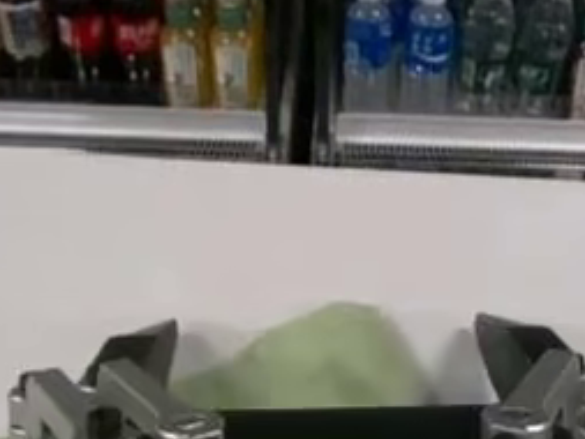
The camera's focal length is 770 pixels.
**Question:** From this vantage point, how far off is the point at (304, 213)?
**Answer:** roughly 27.3cm

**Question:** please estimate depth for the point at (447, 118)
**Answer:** roughly 104.6cm

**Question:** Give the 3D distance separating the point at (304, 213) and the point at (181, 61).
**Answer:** roughly 82.2cm

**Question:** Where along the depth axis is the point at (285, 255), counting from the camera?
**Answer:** roughly 25.7cm

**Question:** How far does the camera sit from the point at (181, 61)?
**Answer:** roughly 105.0cm

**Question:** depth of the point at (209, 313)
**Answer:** roughly 23.8cm

